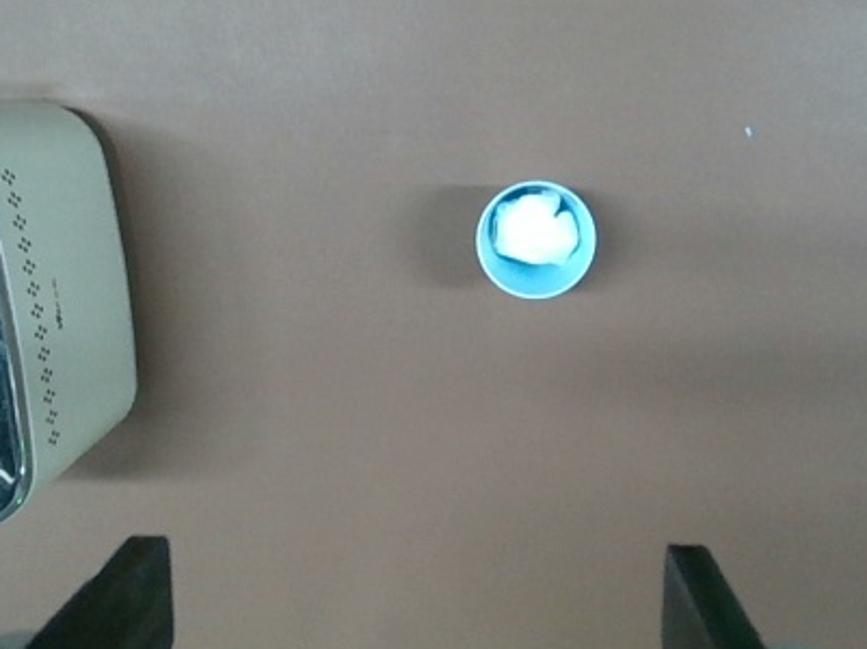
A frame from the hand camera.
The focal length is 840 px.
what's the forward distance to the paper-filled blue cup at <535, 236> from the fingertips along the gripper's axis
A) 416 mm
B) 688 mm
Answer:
A)
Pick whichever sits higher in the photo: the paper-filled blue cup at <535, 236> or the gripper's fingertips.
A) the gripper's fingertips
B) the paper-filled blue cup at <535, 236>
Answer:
B)
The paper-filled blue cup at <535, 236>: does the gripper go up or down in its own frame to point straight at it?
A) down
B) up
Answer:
B)
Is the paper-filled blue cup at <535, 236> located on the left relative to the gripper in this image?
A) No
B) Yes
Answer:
A)
